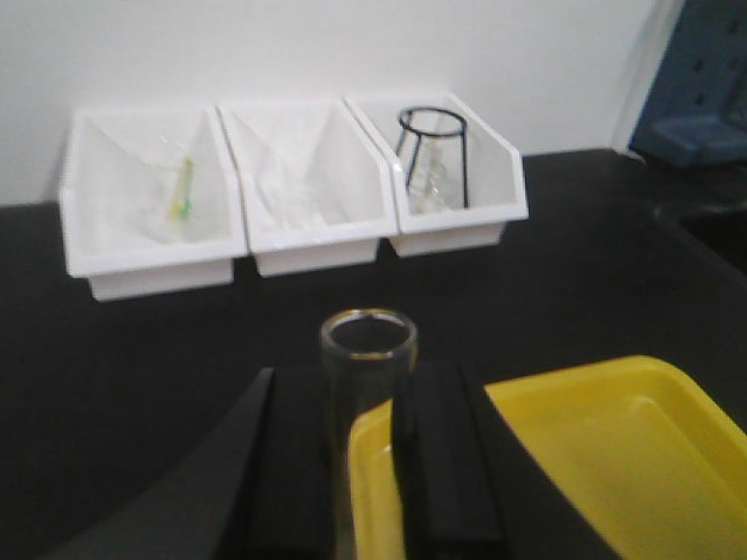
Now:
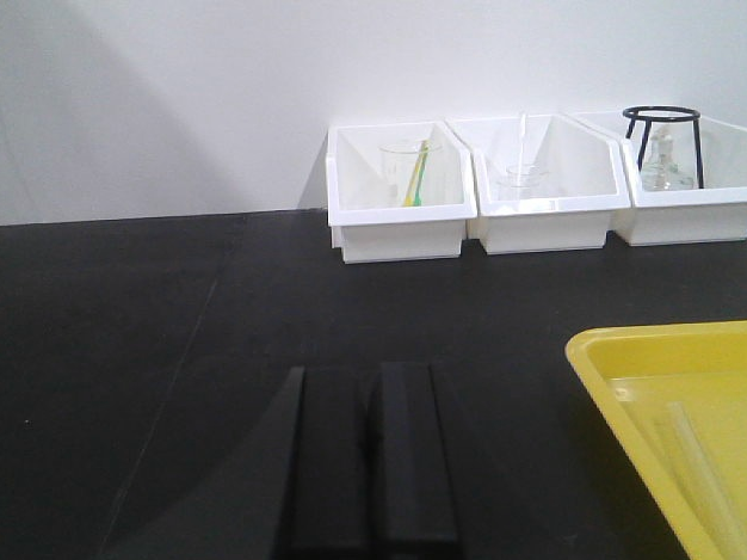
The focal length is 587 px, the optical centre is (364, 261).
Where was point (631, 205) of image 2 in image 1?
[398, 232]
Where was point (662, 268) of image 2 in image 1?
[423, 291]
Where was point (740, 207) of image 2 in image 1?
[490, 226]
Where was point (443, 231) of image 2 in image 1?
[209, 265]
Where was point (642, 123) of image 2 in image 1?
[413, 136]
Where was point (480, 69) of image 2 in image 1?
[252, 48]
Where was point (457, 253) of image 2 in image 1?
[229, 280]
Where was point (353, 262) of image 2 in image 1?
[108, 300]
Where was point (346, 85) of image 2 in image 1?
[88, 60]
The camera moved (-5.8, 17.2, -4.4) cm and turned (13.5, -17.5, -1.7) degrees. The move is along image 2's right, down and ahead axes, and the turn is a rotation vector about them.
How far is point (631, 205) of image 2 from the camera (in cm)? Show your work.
Same point in image 1: (398, 232)
Lens distortion: small
With the camera's turn undone = (398, 232) rotated by (-13.5, 17.5, 1.7) degrees = (589, 380)
Disparity in y = 380 - 205 = 175 px
Pixels from centre = 380 - 261 = 119 px
Depth = (focal length · move down - pixels from centre · move ahead) / disparity = (587 · 17.2 - 119 · (-4.4)) / 175 = (10096.4 - (-523.6)) / 175 = 10620 / 175 = 60.7 cm
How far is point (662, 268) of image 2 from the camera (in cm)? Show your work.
Same point in image 1: (423, 291)
Lens distortion: small
With the camera's turn undone = (423, 291) rotated by (-13.5, 17.5, 1.7) degrees = (621, 449)
Disparity in y = 449 - 268 = 181 px
Pixels from centre = 449 - 261 = 188 px
Depth = (focal length · move down - pixels from centre · move ahead) / disparity = (587 · 17.2 - 188 · (-4.4)) / 181 = (10096.4 - (-827.2)) / 181 = 10923.6 / 181 = 60.4 cm
